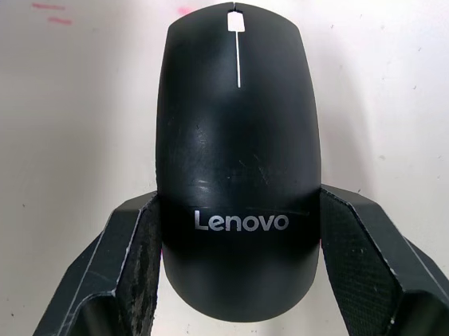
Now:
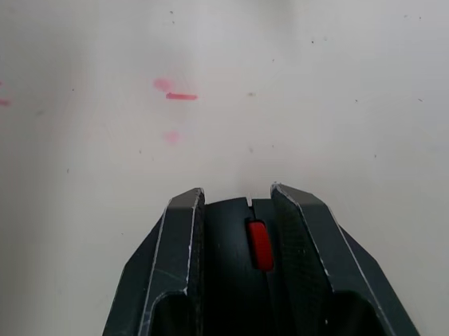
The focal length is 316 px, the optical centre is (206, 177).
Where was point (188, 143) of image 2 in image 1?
hidden
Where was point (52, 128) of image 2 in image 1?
[104, 40]
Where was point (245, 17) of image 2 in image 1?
out of view
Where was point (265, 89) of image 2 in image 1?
hidden
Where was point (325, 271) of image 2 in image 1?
on the gripper
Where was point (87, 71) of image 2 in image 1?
[127, 0]
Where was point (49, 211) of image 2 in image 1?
[105, 94]
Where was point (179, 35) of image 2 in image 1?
out of view
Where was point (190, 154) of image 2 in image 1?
hidden
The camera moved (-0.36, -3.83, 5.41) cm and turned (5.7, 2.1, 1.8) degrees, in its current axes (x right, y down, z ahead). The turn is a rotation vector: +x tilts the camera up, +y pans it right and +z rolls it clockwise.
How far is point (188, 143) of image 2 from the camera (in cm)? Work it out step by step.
Same point in image 1: hidden, so can't triangulate
Estimated depth ≈ 12.8 cm
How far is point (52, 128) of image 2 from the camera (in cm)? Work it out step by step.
Same point in image 1: (104, 40)
Lens distortion: small
With the camera's turn undone = (104, 40) rotated by (-5.7, -2.1, -1.8) degrees = (91, 78)
Shift in y = 78 − 128 = -50 px
Pixels from centre = 78 − 177 = -99 px
Depth = (focal length × move down − pixels from centre × move ahead) ÷ shift = (316 × (-3.83) − (-99) × 5.41) ÷ (-50) = (-1210.28 − (-535.59)) ÷ (-50) = -674.69 ÷ (-50) = 13.5 cm
